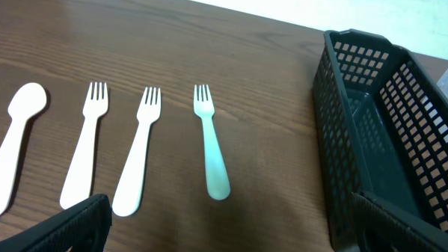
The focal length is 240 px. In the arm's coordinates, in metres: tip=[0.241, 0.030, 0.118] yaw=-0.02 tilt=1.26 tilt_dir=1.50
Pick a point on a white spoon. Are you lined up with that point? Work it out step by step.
White spoon: pixel (13, 143)
Going straight down, the gripper lands: below the picture
Gap right in the picture: about -0.199 m
Gap up in the picture: about 0.107 m
Picture right, in the arm's axes = (cos(yaw), sin(yaw)) = (cos(-0.02), sin(-0.02)) = (1.000, -0.020)
Picture up, in the arm's axes = (-sin(yaw), cos(yaw)) = (0.020, 1.000)
Move = gap right * picture right + gap up * picture up = -0.199 * (1.000, -0.020) + 0.107 * (0.020, 1.000) = (-0.197, 0.111) m
New position = tip + move = (0.241, 0.030) + (-0.197, 0.111) = (0.044, 0.141) m
Distance to move = sqrt((-0.197)^2 + 0.111^2) = 0.226 m
Lined up (within 0.02 m)? 0.226 >= 0.02, so no
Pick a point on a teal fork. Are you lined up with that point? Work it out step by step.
Teal fork: pixel (208, 151)
Going straight down, the gripper lands: below the picture
Gap right in the picture: about -0.008 m
Gap up in the picture: about 0.123 m
Picture right, in the arm's axes = (cos(yaw), sin(yaw)) = (cos(-0.02), sin(-0.02)) = (1.000, -0.020)
Picture up, in the arm's axes = (-sin(yaw), cos(yaw)) = (0.020, 1.000)
Move = gap right * picture right + gap up * picture up = -0.008 * (1.000, -0.020) + 0.123 * (0.020, 1.000) = (-0.006, 0.123) m
New position = tip + move = (0.241, 0.030) + (-0.006, 0.123) = (0.235, 0.153) m
Distance to move = sqrt((-0.006)^2 + 0.123^2) = 0.123 m
Lined up (within 0.02 m)? 0.123 >= 0.02, so no
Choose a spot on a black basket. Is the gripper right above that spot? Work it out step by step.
Black basket: pixel (384, 125)
Going straight down, the gripper lands: below the picture
Gap right in the picture: about 0.232 m
Gap up in the picture: about 0.193 m
Picture right, in the arm's axes = (cos(yaw), sin(yaw)) = (cos(-0.02), sin(-0.02)) = (1.000, -0.020)
Picture up, in the arm's axes = (-sin(yaw), cos(yaw)) = (0.020, 1.000)
Move = gap right * picture right + gap up * picture up = 0.232 * (1.000, -0.020) + 0.193 * (0.020, 1.000) = (0.236, 0.188) m
New position = tip + move = (0.241, 0.030) + (0.236, 0.188) = (0.477, 0.218) m
Distance to move = sqrt(0.236^2 + 0.188^2) = 0.302 m
Lined up (within 0.02 m)? 0.302 >= 0.02, so no
